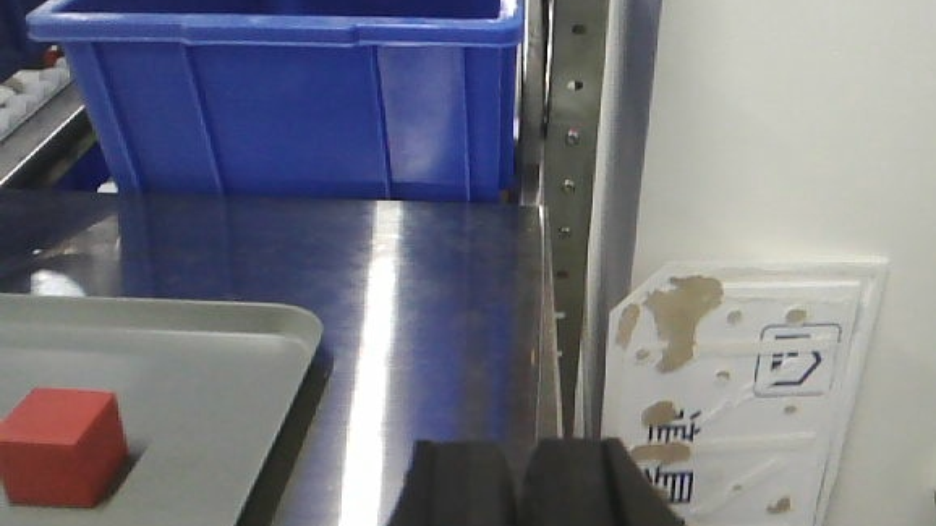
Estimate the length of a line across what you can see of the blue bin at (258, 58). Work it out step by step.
True span ≈ 31.9 cm
Edges: (68, 58), (515, 58)
Span in pixels = 515 - 68 = 447 px
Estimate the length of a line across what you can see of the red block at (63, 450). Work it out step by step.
True span ≈ 4.7 cm
Edges: (63, 389), (63, 505)
Span in pixels = 505 - 389 = 116 px
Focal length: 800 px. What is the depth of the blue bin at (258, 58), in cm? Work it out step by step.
Depth = focal length × true span / span in pixels = 800 × 31.9 / 447 = 57.1 cm
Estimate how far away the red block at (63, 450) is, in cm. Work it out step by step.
Depth = focal length × true span / span in pixels = 800 × 4.7 / 116 = 32.4 cm
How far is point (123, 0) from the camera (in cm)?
66.1
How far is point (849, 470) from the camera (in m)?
0.997
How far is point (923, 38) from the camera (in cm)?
76.9
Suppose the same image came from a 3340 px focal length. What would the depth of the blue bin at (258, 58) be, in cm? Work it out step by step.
Depth = focal length × true span / span in pixels = 3340 × 31.9 / 447 = 238.4 cm
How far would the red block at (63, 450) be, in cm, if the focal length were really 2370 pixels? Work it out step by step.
Depth = focal length × true span / span in pixels = 2370 × 4.7 / 116 = 96.0 cm
